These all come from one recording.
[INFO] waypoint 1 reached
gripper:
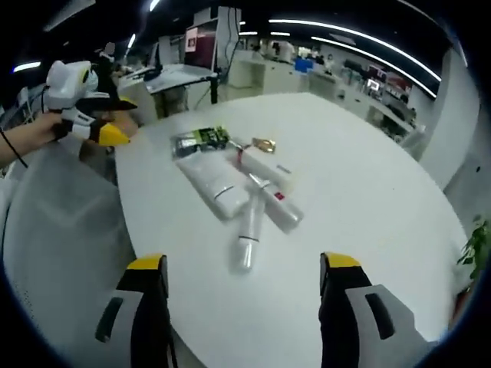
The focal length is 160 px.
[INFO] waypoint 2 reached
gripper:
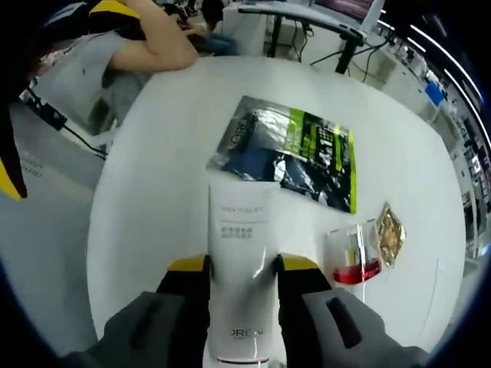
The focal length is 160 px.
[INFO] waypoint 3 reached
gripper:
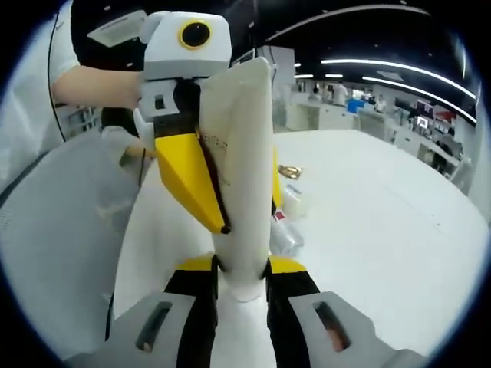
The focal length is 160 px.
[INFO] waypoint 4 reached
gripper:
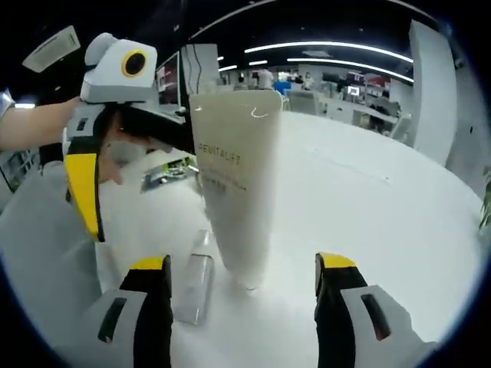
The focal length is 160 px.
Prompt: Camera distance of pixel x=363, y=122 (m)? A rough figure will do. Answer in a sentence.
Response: Pixel x=363, y=122 sits about 2.27m away.

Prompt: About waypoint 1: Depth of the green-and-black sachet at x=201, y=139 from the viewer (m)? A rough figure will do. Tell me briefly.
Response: About 0.41m.

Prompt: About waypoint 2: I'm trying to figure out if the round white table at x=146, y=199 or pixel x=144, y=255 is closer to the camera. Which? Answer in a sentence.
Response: Pixel x=144, y=255 is closer.

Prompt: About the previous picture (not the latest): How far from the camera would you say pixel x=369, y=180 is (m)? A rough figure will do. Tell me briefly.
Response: Around 0.33m.

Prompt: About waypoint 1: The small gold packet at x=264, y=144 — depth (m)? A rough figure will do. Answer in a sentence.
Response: The small gold packet at x=264, y=144 sits about 0.41m away.

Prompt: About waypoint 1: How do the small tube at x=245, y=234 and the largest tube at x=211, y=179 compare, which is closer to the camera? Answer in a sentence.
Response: The nearer one is the small tube.

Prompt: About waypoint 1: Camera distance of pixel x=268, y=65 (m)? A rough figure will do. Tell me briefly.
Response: Around 2.34m.

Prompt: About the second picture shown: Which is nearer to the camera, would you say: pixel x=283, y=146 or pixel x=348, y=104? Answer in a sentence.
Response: It's pixel x=283, y=146.

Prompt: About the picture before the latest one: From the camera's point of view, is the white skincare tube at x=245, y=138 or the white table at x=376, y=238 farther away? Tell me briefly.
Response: Farther: the white table

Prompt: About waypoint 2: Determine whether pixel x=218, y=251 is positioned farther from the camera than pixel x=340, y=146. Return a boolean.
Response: false

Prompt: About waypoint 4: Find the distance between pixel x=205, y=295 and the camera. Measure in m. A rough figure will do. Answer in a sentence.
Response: It's roughly 0.14m from the lens.

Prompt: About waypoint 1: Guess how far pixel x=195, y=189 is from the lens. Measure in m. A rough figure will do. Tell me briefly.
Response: Roughly 0.30m from the viewpoint.

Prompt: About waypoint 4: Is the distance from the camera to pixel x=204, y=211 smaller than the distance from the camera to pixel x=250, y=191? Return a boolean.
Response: false

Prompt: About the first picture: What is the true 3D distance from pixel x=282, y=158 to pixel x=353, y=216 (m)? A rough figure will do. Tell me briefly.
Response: About 0.21m apart.

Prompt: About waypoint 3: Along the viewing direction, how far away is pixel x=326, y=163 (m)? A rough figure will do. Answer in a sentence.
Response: I'd say 0.42m.

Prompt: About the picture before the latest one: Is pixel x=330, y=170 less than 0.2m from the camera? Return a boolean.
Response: false

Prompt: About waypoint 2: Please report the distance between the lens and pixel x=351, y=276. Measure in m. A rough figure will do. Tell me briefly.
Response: 0.09m, roughly.

